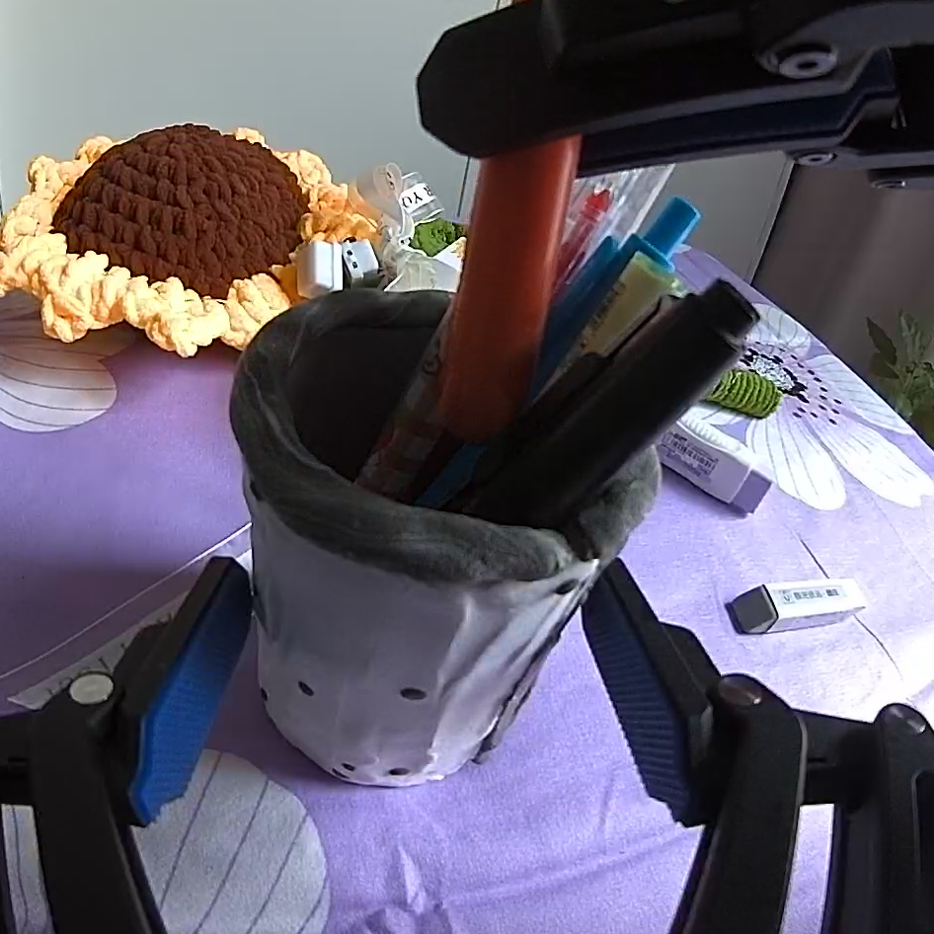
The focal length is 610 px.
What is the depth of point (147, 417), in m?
0.22
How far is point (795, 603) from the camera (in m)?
0.18
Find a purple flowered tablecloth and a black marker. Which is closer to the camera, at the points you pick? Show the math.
Purple flowered tablecloth: pixel (46, 481), depth ≈ 18.6 cm
Black marker: pixel (629, 402), depth ≈ 7.3 cm
Compare the depths: 7.3 < 18.6
Answer: black marker
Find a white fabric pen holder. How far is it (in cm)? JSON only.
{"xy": [382, 649], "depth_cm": 8.3}
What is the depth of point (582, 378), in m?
0.08
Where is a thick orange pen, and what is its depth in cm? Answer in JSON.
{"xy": [510, 283], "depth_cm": 7.8}
